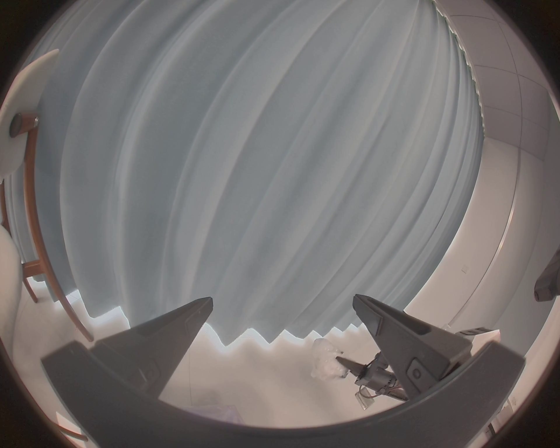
Say whether the surface at (154,290) sits closer to the lens than the surface at (326,147) does.
Nope.

which of the surface at (410,150) and the surface at (255,100) does the camera see from farther away
The surface at (410,150).

If you stretched a string from the surface at (410,150) straight to the surface at (400,131), how long would it be? A rough figure will do.
Approximately 0.07 m.

The surface at (400,131) vs the surface at (358,123), which is nearer the lens?
The surface at (358,123).

what depth is the surface at (341,220) at
A rough figure will do.
Approximately 0.46 m.

How far is the surface at (341,220) away from the surface at (358,123)? A rough figure will do.
Approximately 0.28 m.

